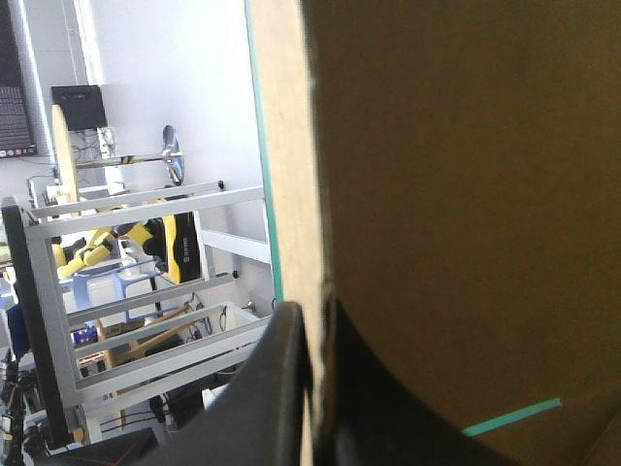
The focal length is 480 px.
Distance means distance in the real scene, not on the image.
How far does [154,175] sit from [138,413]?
7.470 feet

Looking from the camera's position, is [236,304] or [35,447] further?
[236,304]

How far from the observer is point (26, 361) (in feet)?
7.541

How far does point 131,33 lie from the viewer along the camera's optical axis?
4048 mm

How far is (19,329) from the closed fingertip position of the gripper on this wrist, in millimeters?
2381

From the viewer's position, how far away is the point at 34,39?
5093 mm

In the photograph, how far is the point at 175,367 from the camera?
7.199ft

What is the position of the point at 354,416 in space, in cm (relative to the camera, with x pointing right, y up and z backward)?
(0.7, -3.0, -7.0)

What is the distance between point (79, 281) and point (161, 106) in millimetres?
1815

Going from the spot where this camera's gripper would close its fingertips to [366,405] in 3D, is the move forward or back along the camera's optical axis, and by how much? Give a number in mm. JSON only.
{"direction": "back", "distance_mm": 47}

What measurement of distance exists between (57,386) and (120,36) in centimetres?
341.6

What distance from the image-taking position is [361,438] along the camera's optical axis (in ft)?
0.208

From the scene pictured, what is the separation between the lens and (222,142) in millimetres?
3014

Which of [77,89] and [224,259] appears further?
[77,89]

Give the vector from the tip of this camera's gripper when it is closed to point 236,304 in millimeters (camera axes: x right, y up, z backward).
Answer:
(-460, -587, -2990)

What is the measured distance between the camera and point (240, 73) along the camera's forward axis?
2654mm

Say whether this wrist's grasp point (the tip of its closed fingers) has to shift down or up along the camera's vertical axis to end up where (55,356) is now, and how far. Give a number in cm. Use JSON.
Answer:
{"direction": "down", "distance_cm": 52.6}

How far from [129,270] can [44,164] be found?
1974 mm

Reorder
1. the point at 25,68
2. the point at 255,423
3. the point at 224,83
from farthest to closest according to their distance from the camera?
the point at 25,68
the point at 224,83
the point at 255,423

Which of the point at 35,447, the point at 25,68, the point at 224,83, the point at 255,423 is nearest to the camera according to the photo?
the point at 255,423

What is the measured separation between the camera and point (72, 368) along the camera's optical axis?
1.862 metres

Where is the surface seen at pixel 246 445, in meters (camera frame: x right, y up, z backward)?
(-0.008, -0.030, -0.062)

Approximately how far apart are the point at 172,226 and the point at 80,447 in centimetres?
164.1

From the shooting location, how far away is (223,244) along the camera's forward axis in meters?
2.886

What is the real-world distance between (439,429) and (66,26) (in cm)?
613.3

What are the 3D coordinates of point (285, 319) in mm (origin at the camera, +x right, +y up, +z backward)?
(-5, -24, -103)
